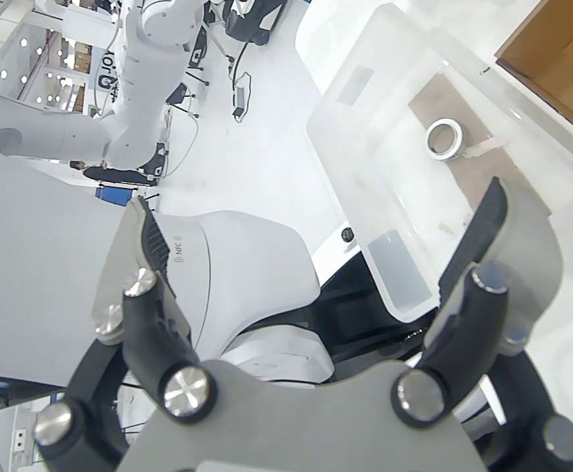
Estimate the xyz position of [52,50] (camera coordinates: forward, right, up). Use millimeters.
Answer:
(4418, -3627, 2823)

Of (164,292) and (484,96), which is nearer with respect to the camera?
(164,292)

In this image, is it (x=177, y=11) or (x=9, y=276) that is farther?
(x=177, y=11)

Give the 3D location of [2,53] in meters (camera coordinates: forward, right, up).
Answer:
(4.058, -4.115, 2.562)

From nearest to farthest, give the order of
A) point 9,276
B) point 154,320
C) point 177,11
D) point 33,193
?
point 154,320
point 9,276
point 33,193
point 177,11

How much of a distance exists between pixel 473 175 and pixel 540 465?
12.94 inches

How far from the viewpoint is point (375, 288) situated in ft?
3.099

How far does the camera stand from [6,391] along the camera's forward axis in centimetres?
29.9

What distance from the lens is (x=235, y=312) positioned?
44.6cm

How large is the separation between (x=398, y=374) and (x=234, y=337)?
426 mm

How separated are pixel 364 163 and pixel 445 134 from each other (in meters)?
0.129

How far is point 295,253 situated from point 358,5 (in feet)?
1.439

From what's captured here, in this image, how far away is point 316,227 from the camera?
1648 mm

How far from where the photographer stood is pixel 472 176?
0.331 m

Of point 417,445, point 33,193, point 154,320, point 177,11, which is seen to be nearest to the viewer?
point 417,445

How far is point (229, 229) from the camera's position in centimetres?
48.7

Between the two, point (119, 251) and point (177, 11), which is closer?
point (119, 251)

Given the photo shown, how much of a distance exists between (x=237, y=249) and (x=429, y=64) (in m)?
0.363

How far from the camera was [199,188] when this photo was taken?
10.432ft

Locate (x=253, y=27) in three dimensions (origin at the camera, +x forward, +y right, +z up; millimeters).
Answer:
(2167, -235, 1580)

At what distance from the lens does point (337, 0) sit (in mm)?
524

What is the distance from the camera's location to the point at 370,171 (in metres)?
0.452

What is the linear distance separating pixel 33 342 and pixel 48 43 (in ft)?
20.183
